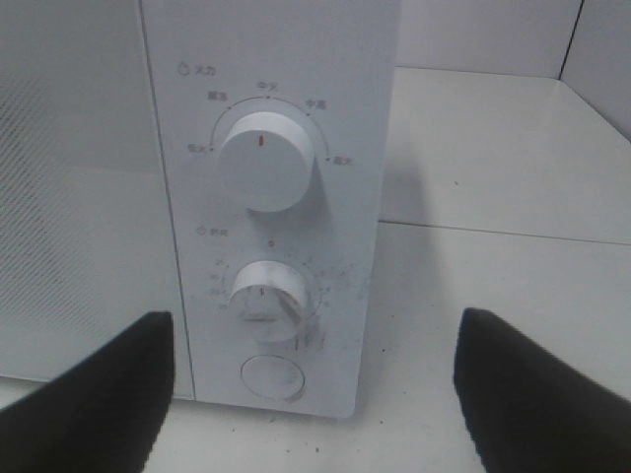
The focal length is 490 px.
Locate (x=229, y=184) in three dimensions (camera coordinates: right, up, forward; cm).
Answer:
(-3.4, 1.3, 19.4)

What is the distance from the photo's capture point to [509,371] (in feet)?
0.308

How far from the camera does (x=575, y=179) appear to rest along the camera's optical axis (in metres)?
0.620

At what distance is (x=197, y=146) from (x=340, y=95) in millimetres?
63

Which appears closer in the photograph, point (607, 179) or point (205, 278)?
point (205, 278)

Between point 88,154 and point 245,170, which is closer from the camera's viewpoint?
point 245,170

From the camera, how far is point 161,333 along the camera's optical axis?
0.108 meters

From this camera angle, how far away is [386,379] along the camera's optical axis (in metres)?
0.338

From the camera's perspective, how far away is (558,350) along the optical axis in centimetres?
37.1

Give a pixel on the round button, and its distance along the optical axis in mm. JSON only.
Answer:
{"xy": [273, 376], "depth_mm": 275}

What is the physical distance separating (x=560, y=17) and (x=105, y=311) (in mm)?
963

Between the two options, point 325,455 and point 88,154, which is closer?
point 88,154

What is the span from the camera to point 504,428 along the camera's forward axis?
97 millimetres

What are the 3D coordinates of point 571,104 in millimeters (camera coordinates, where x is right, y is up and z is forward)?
(452, 199, 877)

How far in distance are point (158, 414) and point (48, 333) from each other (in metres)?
0.206

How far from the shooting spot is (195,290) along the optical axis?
0.813 ft

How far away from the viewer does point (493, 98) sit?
0.888 m

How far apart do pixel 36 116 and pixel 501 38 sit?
93.3 cm
